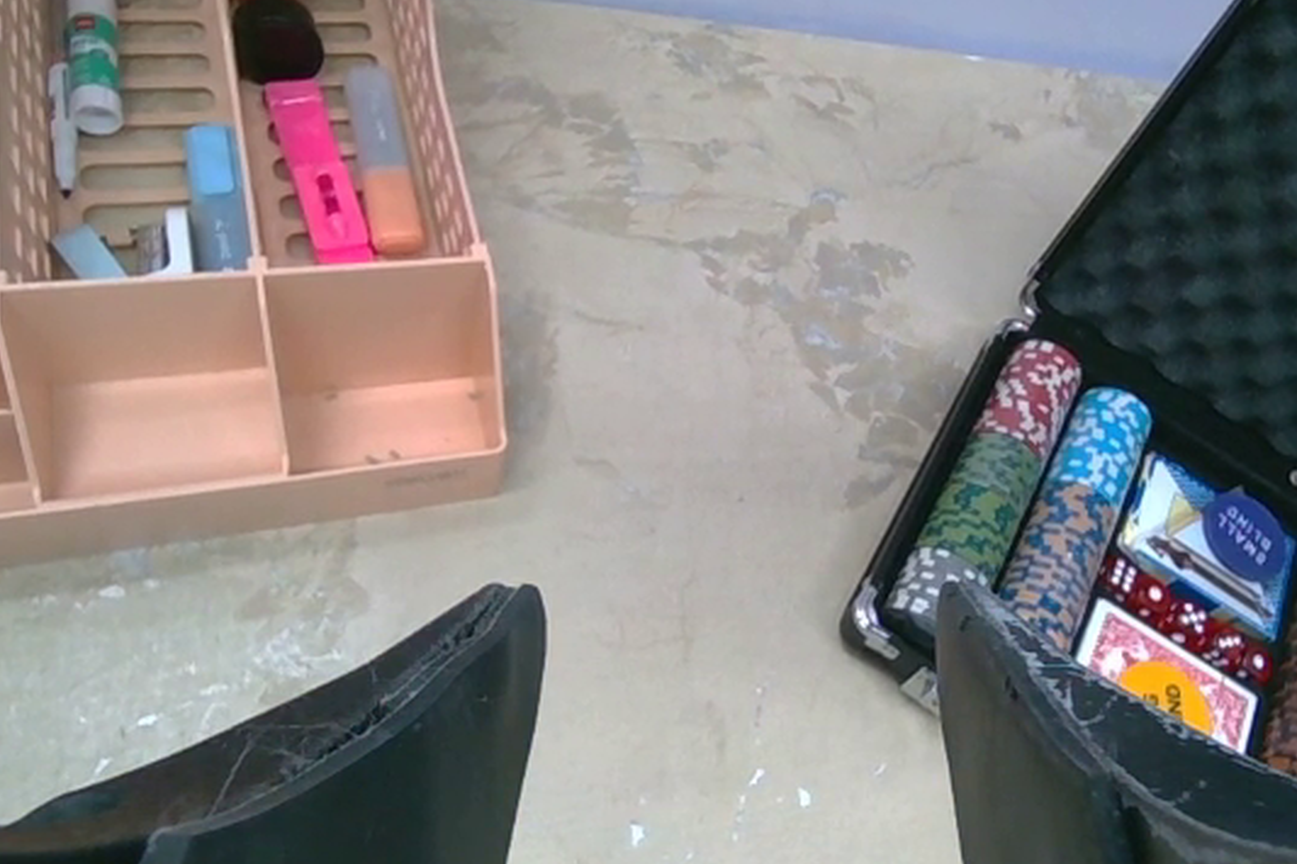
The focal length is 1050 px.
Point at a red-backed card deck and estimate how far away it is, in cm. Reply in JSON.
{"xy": [1159, 663], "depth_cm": 48.2}
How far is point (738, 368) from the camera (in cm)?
52.9
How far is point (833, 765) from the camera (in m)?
0.44
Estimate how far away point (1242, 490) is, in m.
0.54
